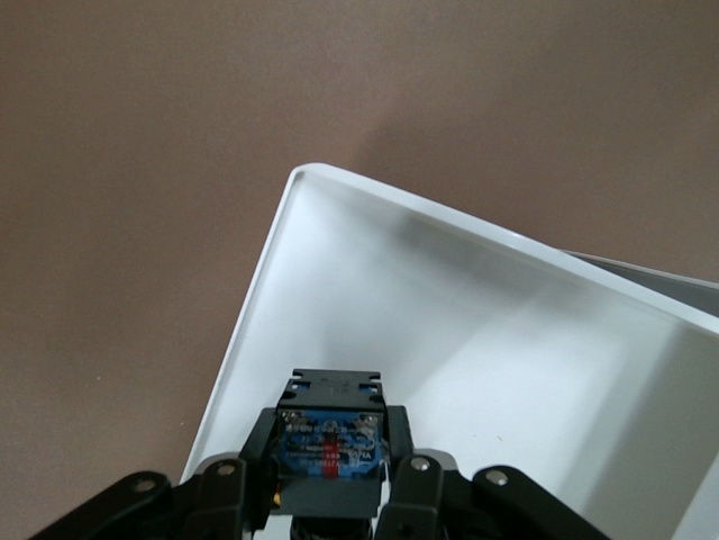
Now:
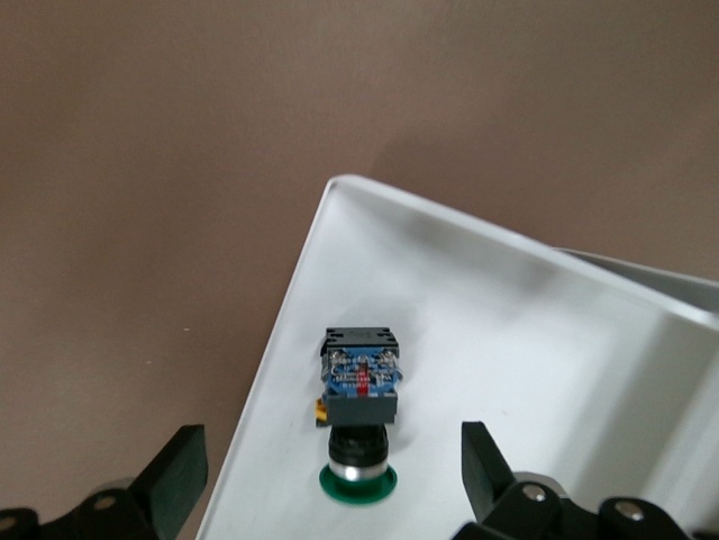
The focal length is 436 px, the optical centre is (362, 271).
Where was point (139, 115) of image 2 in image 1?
[83, 96]
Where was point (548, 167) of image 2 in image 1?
[547, 159]
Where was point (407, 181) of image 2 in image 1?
[390, 174]
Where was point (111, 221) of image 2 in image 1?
[52, 217]
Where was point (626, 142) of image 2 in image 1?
[632, 132]
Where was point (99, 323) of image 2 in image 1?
[39, 334]
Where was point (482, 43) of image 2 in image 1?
[473, 19]
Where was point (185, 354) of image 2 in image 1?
[140, 369]
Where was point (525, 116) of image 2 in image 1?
[521, 102]
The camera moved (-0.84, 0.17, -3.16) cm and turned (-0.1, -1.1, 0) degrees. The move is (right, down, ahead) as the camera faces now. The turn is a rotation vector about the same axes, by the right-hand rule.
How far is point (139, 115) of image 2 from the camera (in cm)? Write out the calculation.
In image 1: (83, 96)
Lens distortion: small
Corrected for the turn = (83, 96) rotated by (0.1, 1.1, 0) degrees = (94, 97)
Parallax in x = 94 − 139 = -45 px
Pixels from centre = 94 − 362 = -268 px
Depth = (focal length × move right − pixels from centre × move ahead) / parallax = (436 × (-0.84) − (-268) × (-3.16)) / (-45) = (-366.24 − 846.88) / (-45) = -1213.12 / (-45) = 27.0 cm
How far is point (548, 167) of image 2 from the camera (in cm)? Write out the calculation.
In image 1: (547, 159)
Lens distortion: small
Corrected for the turn = (547, 159) rotated by (0.1, 1.1, 0) degrees = (557, 157)
Parallax in y = 157 − 167 = -10 px
Pixels from centre = 157 − 271 = -114 px
Depth = (focal length × move down − pixels from centre × move ahead) / parallax = (436 × 0.17 − (-114) × (-3.16)) / (-10) = (74.12 − 360.24) / (-10) = -286.12 / (-10) = 28.6 cm
